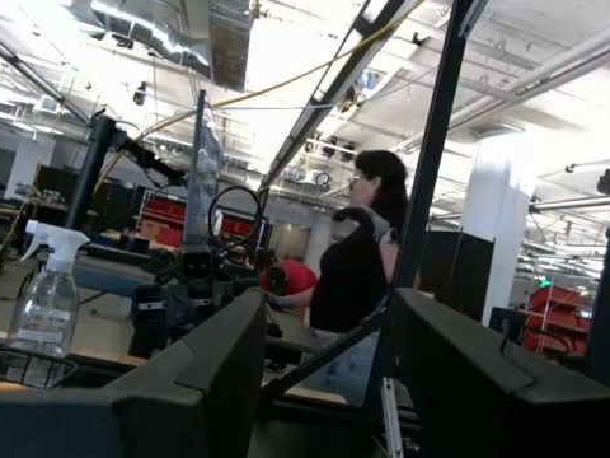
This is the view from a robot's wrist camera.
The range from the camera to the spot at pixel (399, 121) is four hundred seventy-one centimetres.
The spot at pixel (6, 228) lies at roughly five hundred twenty-six centimetres from the camera.
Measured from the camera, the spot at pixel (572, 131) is four hundred nine centimetres away.
